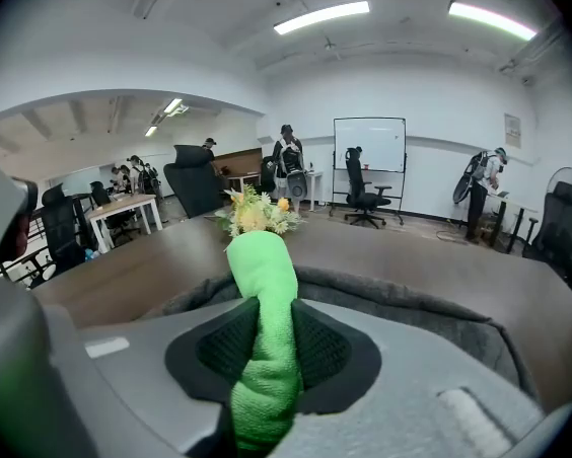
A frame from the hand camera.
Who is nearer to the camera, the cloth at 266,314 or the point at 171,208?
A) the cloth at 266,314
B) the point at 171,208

A) the cloth at 266,314

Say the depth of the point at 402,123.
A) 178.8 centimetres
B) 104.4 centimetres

A) 178.8 centimetres

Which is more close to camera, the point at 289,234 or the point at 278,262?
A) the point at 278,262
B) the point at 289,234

A) the point at 278,262

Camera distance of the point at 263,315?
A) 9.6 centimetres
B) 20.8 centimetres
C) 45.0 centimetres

A) 9.6 centimetres

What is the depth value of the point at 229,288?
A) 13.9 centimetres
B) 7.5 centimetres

A) 13.9 centimetres

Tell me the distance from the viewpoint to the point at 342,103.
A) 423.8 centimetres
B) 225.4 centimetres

B) 225.4 centimetres

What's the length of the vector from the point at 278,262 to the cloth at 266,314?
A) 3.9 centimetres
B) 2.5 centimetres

A) 3.9 centimetres

